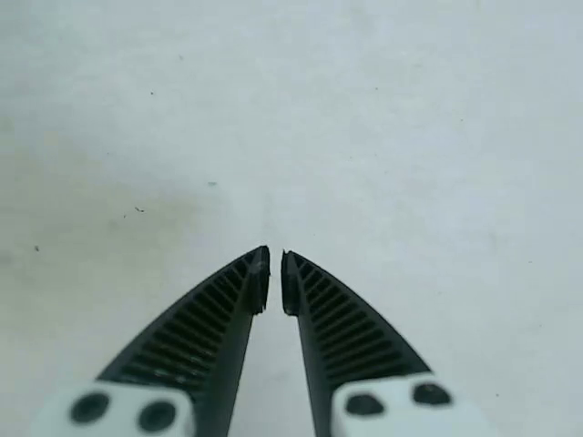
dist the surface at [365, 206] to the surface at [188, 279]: 8.2 cm.
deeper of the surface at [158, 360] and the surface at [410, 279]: The surface at [410, 279].
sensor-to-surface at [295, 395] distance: 18.9 cm.
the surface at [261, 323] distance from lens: 18.1 cm.
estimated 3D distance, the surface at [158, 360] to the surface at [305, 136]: 10.9 cm.
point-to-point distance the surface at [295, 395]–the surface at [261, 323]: 3.9 cm.
